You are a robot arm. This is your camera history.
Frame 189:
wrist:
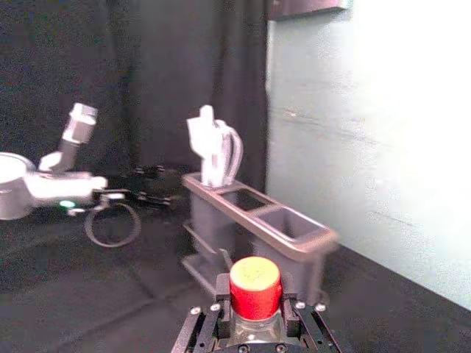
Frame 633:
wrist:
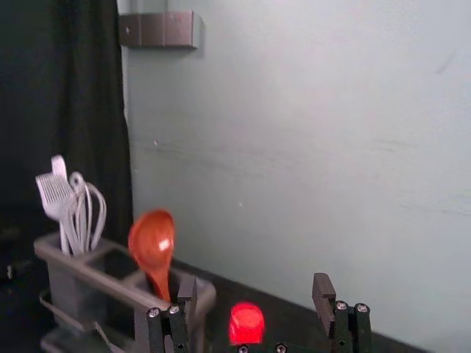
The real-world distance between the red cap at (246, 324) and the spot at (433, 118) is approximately 61.9 cm.
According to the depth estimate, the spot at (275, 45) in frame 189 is 97.3 cm from the camera.
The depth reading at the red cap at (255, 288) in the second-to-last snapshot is 14.0 cm.
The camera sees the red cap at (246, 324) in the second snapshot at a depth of 25.1 cm.
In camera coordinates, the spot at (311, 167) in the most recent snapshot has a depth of 76.7 cm.
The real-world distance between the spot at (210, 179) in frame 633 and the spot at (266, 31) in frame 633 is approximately 44.5 cm.
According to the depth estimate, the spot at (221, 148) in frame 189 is 40.3 cm from the camera.
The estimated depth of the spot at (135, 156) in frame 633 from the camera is 101.8 cm.
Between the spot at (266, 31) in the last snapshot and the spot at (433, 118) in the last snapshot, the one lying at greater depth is the spot at (266, 31) in the last snapshot.
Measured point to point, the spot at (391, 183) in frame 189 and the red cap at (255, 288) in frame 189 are 74.6 cm apart.
